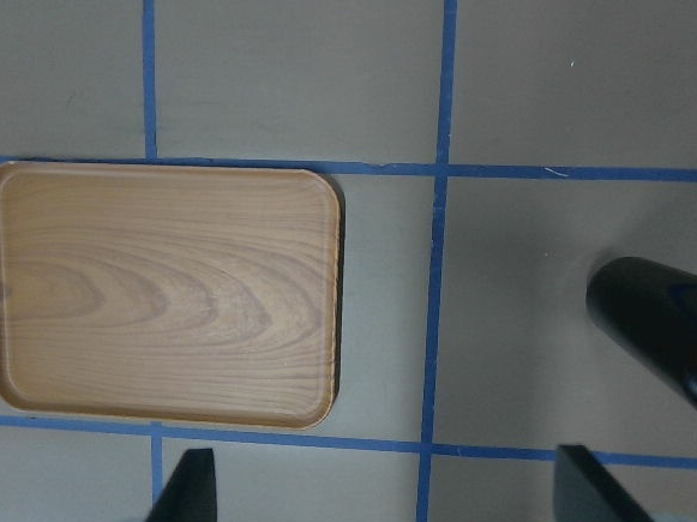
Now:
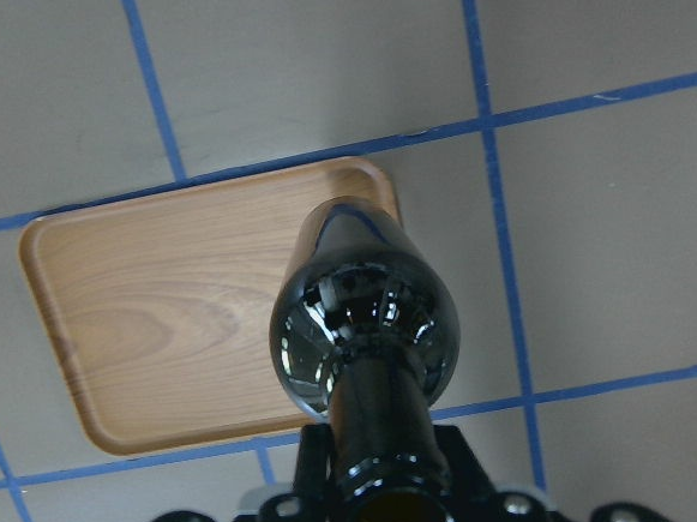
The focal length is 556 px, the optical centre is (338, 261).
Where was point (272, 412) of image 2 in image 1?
[176, 401]
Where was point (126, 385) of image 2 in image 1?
[46, 342]
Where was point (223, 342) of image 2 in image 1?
[149, 321]
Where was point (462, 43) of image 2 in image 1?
[432, 94]
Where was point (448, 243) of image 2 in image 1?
[383, 274]
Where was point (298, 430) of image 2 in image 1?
[196, 426]
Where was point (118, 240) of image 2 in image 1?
[77, 199]
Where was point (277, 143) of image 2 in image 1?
[246, 144]
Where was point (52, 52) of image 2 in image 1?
[67, 17]
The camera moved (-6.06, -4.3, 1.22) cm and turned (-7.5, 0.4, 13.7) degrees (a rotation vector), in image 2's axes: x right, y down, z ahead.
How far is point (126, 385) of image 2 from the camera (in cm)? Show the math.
Same point in image 1: (46, 342)
Lens distortion: small
With the camera's turn undone = (46, 342) rotated by (7.5, -0.4, -13.7) degrees = (65, 336)
Shift in x = 65 - 126 = -61 px
Pixels from centre = 65 - 338 = -273 px
Depth = (focal length × move right - pixels from centre × move ahead) / shift = (556 × (-6.06) - (-273) × 1.22) / (-61) = (-3369.36 - (-333.06)) / (-61) = -3036.3 / (-61) = 49.8 cm
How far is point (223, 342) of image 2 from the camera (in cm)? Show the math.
Same point in image 1: (149, 321)
Lens distortion: small
With the camera's turn undone = (149, 321) rotated by (7.5, -0.4, -13.7) degrees = (158, 292)
Shift in x = 158 - 223 = -65 px
Pixels from centre = 158 - 338 = -180 px
Depth = (focal length × move right - pixels from centre × move ahead) / shift = (556 × (-6.06) - (-180) × 1.22) / (-65) = (-3369.36 - (-219.6)) / (-65) = -3149.76 / (-65) = 48.5 cm
